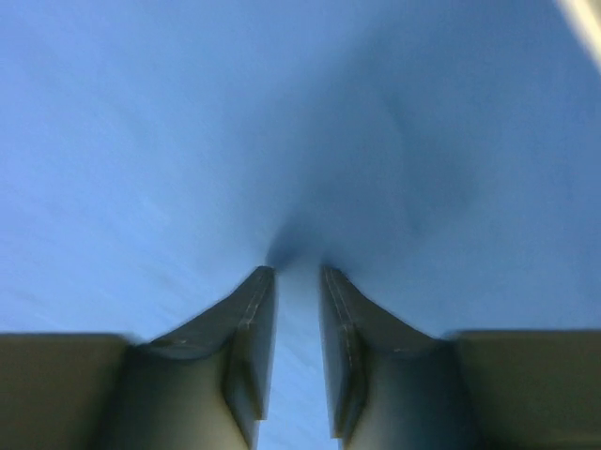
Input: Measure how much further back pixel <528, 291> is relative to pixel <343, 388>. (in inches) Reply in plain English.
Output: By about 3.3 inches.
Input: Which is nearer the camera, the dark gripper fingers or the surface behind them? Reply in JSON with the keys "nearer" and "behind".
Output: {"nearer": "gripper fingers", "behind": "surface"}
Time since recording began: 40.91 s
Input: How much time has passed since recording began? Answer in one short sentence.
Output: 40.91 s have passed since recording began.
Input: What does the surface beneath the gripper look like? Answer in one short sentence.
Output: It is a mostly plain blue surface that looks blurry.
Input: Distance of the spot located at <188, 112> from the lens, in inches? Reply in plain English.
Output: It's about 5.7 inches away.
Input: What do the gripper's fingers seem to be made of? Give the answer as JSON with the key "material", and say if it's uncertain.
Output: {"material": "dark plastic or rubber, though the blur makes it uncertain"}
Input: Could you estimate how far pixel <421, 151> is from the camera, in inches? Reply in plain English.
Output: About 5.8 inches.
